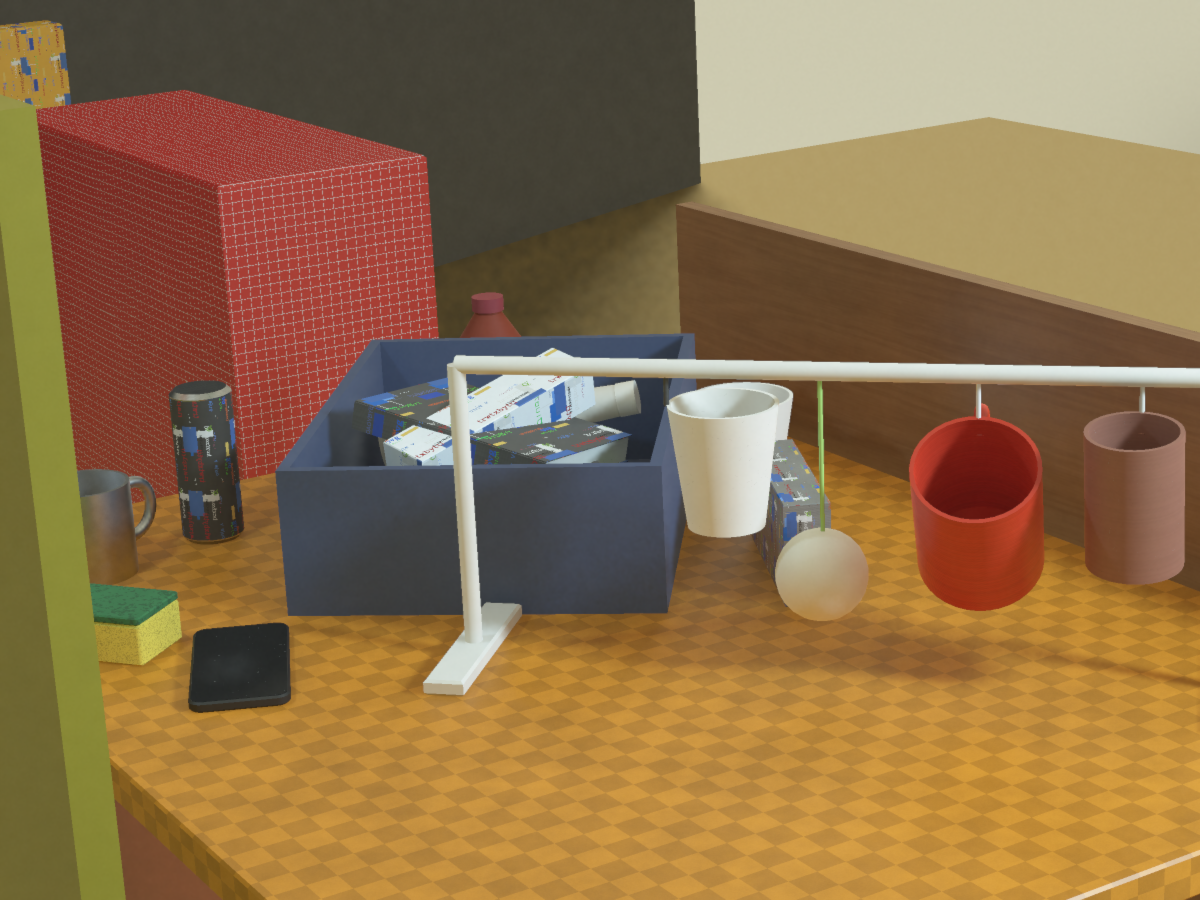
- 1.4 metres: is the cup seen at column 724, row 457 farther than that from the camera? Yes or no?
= yes
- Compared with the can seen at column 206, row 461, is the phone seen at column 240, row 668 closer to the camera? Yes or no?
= yes
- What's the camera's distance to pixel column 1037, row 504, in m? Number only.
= 1.67
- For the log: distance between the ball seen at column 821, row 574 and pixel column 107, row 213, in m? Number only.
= 1.93
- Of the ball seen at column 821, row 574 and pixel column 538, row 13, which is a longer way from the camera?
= pixel column 538, row 13
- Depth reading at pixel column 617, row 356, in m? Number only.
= 2.26
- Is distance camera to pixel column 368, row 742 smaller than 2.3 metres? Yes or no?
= yes
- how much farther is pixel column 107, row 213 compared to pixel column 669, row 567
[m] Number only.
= 1.48
